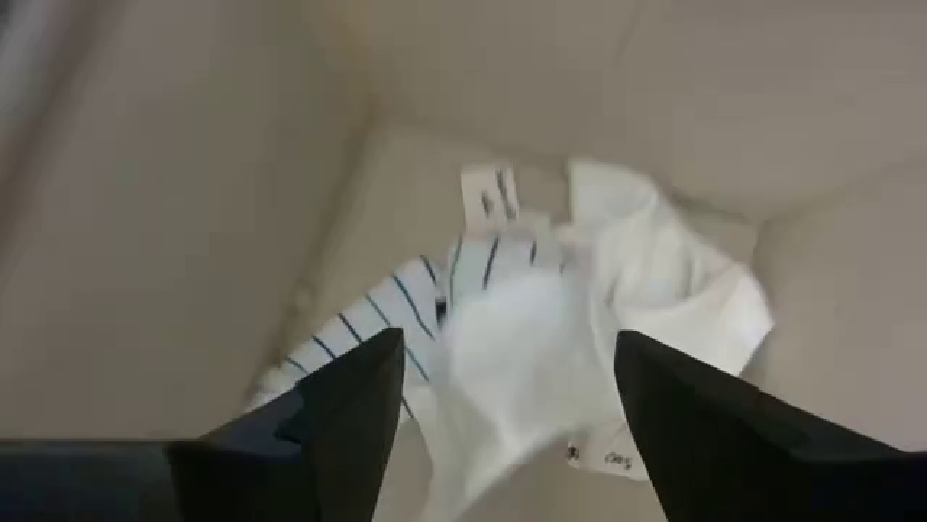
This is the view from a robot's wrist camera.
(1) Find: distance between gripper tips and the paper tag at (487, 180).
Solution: 21.2 centimeters
